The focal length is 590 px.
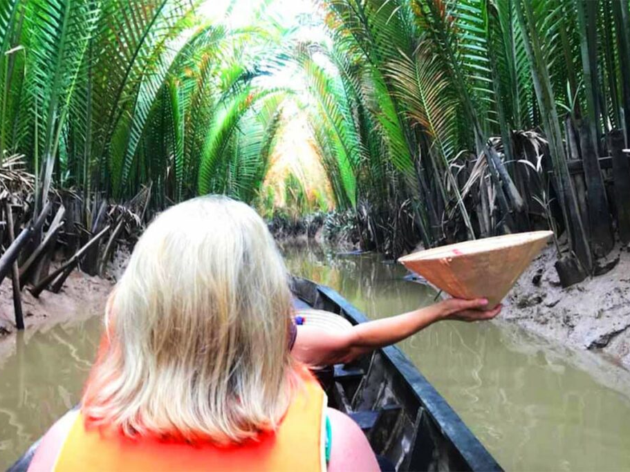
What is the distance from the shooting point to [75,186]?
709 cm

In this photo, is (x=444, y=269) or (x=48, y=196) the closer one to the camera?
(x=444, y=269)

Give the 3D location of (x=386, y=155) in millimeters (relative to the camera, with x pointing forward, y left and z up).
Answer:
(9905, -1212, 1363)

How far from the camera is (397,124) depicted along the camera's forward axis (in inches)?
267

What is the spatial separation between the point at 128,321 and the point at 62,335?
4.59 m

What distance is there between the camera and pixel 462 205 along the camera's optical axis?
5644 millimetres

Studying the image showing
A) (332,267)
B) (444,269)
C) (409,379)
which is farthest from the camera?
(332,267)

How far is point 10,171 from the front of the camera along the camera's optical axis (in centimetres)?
512

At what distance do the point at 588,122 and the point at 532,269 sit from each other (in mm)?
1693

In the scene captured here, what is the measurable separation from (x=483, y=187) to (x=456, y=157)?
2.32 feet

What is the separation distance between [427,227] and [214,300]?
728 cm

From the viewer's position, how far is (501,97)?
5230mm

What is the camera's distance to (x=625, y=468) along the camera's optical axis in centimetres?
214

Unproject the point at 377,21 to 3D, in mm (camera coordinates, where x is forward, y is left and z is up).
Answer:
(6030, -645, 2204)

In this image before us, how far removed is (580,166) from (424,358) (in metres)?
1.79

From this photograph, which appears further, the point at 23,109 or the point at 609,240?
the point at 23,109

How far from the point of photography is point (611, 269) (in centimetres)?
409

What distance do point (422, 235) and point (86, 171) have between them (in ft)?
13.8

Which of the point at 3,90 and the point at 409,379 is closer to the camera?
the point at 409,379

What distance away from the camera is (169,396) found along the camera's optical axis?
0.77 metres

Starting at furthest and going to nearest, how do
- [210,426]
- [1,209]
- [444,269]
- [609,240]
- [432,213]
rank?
[432,213] → [1,209] → [609,240] → [444,269] → [210,426]

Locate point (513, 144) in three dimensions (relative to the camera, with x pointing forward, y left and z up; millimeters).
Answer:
(4960, -1679, 778)

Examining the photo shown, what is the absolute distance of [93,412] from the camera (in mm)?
759
